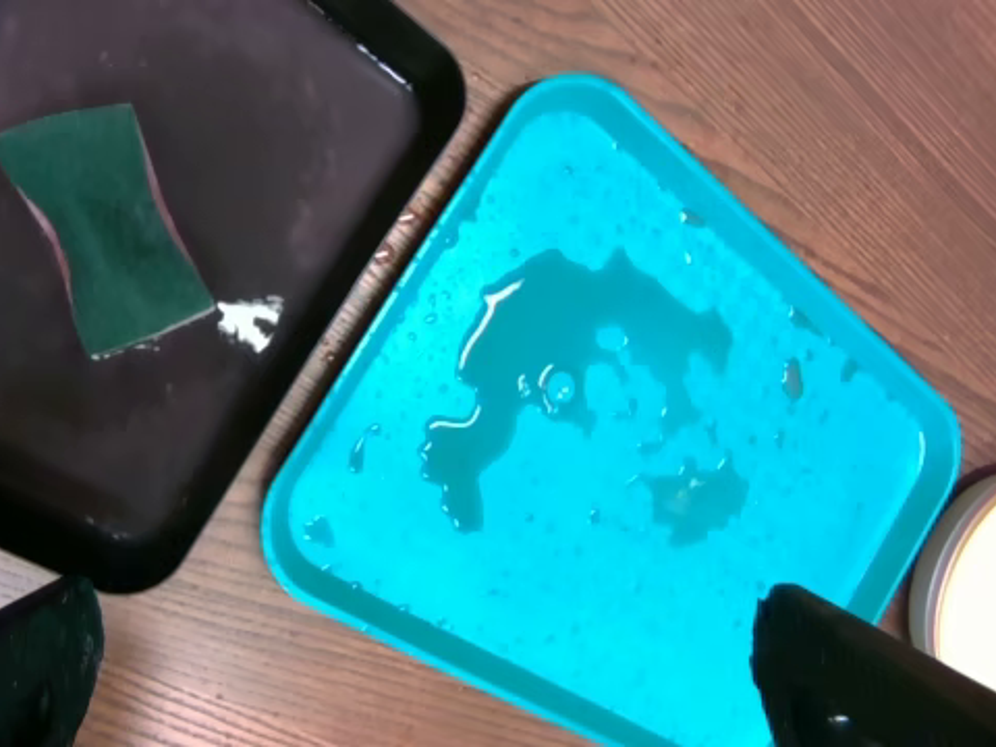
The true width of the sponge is 4.4 centimeters.
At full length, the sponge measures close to 8.9 centimeters.
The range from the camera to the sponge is 25.4 centimeters.
